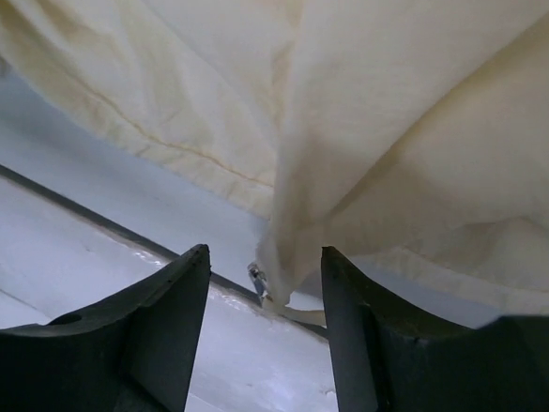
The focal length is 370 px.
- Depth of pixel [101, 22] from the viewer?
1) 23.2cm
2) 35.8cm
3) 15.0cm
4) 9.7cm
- 3
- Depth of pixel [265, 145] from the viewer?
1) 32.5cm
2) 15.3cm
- 2
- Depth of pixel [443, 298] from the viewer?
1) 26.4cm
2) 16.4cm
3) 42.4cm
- 2
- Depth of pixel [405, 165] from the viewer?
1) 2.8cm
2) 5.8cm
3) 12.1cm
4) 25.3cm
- 3
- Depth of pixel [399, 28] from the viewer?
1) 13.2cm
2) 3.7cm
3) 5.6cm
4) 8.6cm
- 4
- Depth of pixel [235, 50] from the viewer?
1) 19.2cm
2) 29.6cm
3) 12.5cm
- 3
